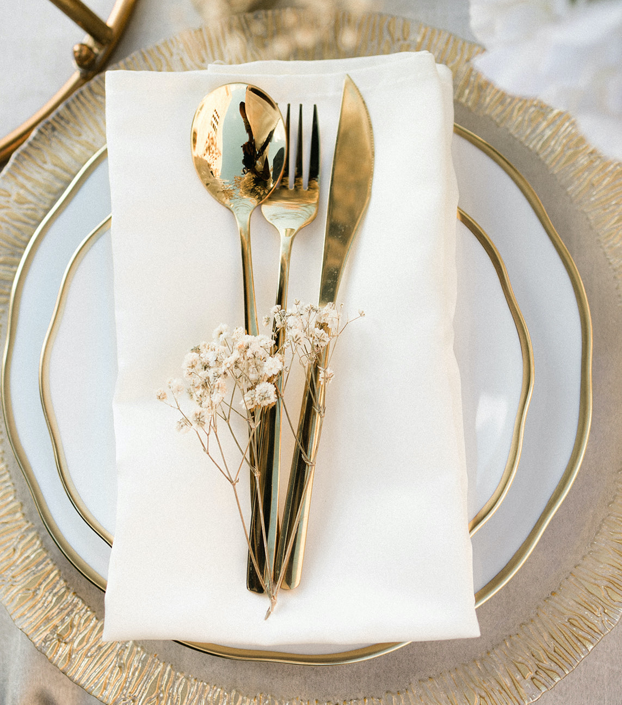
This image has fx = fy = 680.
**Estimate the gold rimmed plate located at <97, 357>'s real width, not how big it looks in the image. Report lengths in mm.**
230 millimetres

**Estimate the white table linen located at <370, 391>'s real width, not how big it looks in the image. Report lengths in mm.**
150 millimetres

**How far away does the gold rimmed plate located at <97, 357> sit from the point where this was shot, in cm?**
33 centimetres

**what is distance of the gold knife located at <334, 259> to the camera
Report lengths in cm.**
31 centimetres

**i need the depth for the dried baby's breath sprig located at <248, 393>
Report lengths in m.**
0.27 metres

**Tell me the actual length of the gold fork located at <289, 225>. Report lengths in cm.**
22 centimetres

